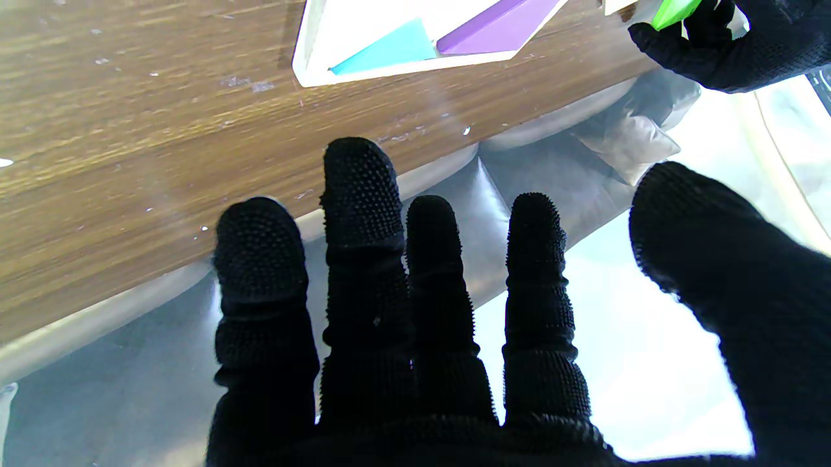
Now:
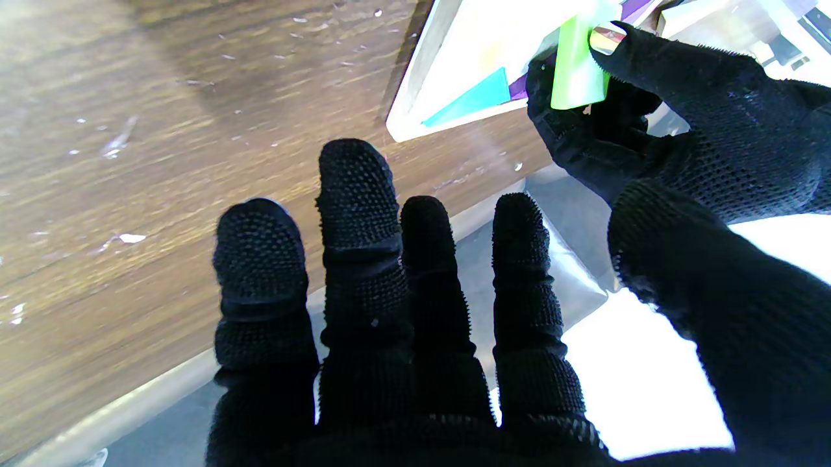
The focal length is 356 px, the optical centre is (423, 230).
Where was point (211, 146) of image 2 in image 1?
[71, 67]
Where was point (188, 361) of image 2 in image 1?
[105, 301]
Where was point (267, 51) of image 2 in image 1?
out of view
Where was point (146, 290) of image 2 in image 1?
[29, 220]
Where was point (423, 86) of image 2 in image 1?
[322, 29]
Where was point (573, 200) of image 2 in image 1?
[520, 170]
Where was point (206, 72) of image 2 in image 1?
out of view
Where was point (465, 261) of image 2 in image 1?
hidden
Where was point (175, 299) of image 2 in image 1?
[71, 234]
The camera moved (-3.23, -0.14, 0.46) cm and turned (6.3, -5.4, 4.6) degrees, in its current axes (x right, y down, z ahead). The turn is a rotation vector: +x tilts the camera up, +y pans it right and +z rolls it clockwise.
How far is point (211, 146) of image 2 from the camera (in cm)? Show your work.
Same point in image 1: (71, 67)
Lens distortion: too large to triangulate
Estimated depth ≈ 12.4 cm
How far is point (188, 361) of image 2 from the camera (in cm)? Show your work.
Same point in image 1: (105, 301)
Lens distortion: small
Without the rotation = (105, 301) rotated by (-6.3, 5.4, -4.6) degrees = (160, 359)
Parallax in x = 160 - 188 = -28 px
Pixels from centre = 160 - 423 = -263 px
Depth = (focal length × move right - pixels from centre × move ahead) / parallax = (356 × (-3.23) - (-263) × 0.46) / (-28) = (-1149.88 - (-120.98)) / (-28) = -1028.9 / (-28) = 36.7 cm
